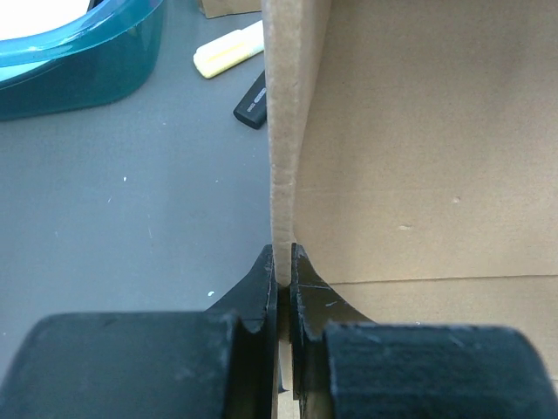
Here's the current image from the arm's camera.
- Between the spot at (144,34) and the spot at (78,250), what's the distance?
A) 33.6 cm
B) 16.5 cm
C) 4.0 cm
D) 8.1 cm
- B
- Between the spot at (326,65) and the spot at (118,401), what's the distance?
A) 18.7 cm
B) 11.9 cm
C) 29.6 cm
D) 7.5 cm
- B
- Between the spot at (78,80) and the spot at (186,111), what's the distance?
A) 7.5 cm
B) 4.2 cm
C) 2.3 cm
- A
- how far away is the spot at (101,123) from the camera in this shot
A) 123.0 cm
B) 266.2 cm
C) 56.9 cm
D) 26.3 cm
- D
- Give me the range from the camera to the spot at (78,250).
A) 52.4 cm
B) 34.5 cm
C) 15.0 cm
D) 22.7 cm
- D
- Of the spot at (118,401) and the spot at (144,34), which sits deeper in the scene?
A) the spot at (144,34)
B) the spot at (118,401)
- A
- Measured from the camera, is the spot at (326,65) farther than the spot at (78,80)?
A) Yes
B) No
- B
